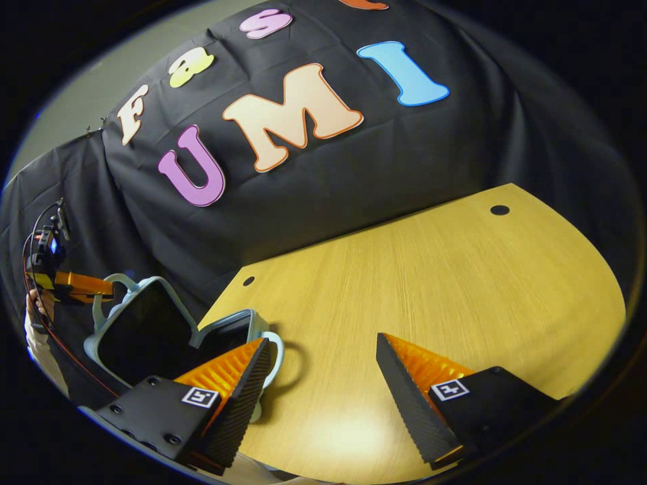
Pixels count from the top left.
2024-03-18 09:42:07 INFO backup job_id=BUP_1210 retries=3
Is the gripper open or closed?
It is open.

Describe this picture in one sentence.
A wide-angle view shows a gripper with orange and black fingers over a wooden table, with a light blue container at the left and colorful letters on a black cloth behind.

Is the camera closer to the tabletop located at 427,283 than to pixel 405,186?
Yep

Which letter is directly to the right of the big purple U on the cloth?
The letter M.

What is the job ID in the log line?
BUP_1210

